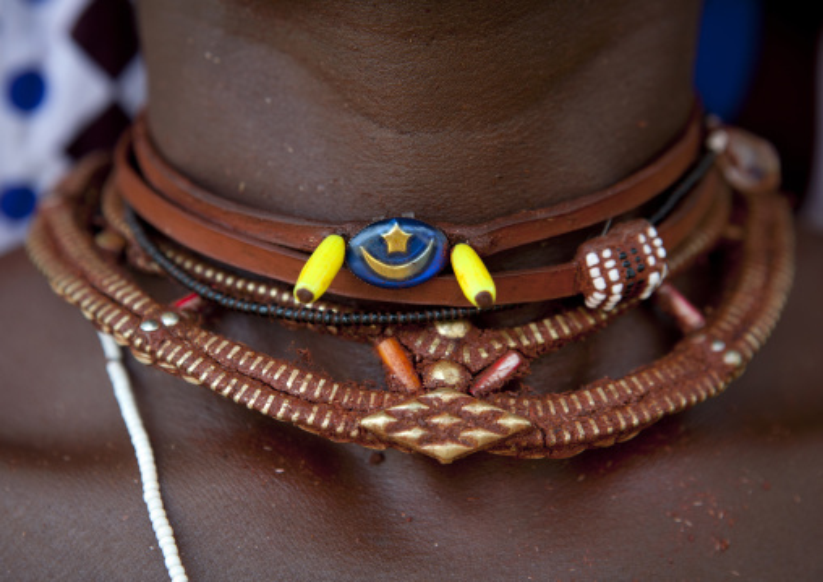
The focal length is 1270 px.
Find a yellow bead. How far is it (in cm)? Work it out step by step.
Pixel: (319, 269)
Edge pixels: (300, 302), (341, 237)
Size in pixels = √((341 − 300)² + (302 − 237)²) = 77 px
True size ≈ 1.5 cm
Distance from the camera = focal length × true size / size in pixels = 1270 × 1.5 / 77 = 24.7 cm
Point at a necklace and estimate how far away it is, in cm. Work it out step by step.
Pixel: (438, 354)
Edge pixels: (55, 289), (749, 360)
Size in pixels = √((749 − 55)² + (360 − 289)²) = 698 px
True size ≈ 14.3 cm
Distance from the camera = focal length × true size / size in pixels = 1270 × 14.3 / 698 = 26.0 cm
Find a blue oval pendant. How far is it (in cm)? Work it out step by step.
Pixel: (397, 253)
Edge pixels: (345, 256), (446, 248)
Size in pixels = √((446 − 345)² + (256 − 248)²) = 101 px
True size ≈ 2.0 cm
Distance from the camera = focal length × true size / size in pixels = 1270 × 2.0 / 101 = 25.1 cm
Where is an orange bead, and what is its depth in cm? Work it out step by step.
Pixel: (399, 363)
Edge pixels: (383, 341), (417, 391)
Size in pixels = √((417 − 383)² + (391 − 341)²) = 60 px
True size ≈ 1.2 cm
Distance from the camera = focal length × true size / size in pixels = 1270 × 1.2 / 60 = 25.4 cm
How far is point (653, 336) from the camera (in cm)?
28.5
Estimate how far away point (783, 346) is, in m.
0.30
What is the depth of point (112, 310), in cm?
26.7
